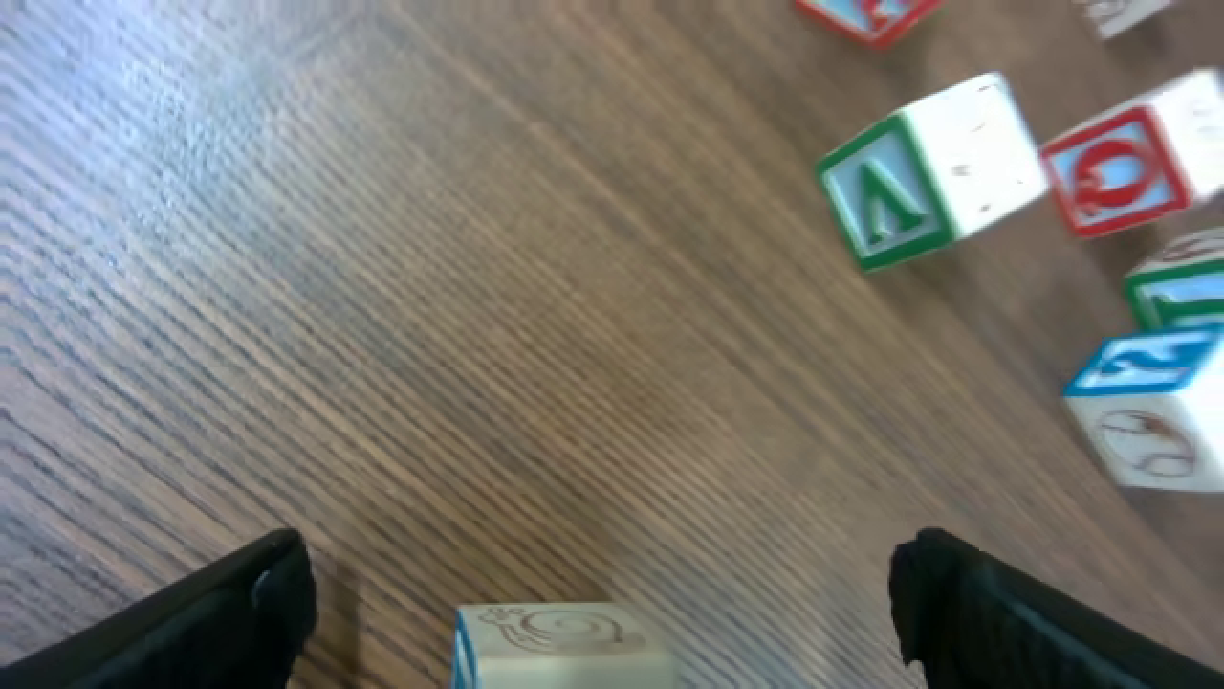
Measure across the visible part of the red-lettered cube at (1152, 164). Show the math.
Actual size ≈ 3.1 cm
Opposite edges: (1124, 103), (1173, 211)
Size in the image = √((1173 - 1124)² + (211 - 103)²) = 119 px
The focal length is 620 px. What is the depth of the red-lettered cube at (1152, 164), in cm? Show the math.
Distance = focal length × actual size / size in the image = 620 × 3.1 / 119 = 16.2 cm
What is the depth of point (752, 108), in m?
0.150
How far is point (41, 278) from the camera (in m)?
0.099
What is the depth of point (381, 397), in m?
0.113
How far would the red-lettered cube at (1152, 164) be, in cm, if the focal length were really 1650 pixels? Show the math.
Distance = focal length × actual size / size in the image = 1650 × 3.1 / 119 = 43.0 cm
